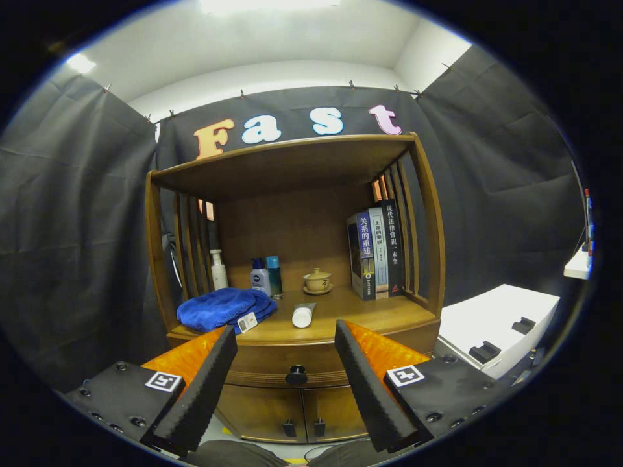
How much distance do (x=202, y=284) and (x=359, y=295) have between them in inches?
18.04

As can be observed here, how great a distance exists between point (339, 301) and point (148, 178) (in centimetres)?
61.7

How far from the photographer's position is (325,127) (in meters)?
1.21

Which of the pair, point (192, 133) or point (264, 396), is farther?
point (192, 133)

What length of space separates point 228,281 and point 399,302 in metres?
0.60

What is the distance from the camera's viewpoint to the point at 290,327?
0.41 m

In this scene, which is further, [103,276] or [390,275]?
[103,276]

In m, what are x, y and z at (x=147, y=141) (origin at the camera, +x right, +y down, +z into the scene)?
(-1.150, -0.800, 1.056)

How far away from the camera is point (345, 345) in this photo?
114 mm

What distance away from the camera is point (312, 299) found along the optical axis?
0.60 m

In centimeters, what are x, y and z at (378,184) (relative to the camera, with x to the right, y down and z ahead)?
(22.2, -18.2, 65.4)

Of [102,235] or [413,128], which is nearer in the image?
[102,235]

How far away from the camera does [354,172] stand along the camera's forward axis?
0.58m

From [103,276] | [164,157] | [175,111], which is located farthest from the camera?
[175,111]

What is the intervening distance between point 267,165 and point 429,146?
1.32 meters

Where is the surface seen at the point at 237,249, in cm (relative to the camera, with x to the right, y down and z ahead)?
(-26.8, 6.6, 74.2)

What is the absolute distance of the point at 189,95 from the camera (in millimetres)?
1359

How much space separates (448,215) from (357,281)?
97.4 centimetres

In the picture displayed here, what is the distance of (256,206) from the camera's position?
74.6cm

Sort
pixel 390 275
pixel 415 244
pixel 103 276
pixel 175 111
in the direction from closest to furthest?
pixel 415 244 < pixel 390 275 < pixel 103 276 < pixel 175 111

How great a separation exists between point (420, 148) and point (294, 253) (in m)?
0.55

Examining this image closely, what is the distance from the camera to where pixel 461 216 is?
1.15m

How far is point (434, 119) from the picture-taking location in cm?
123.3
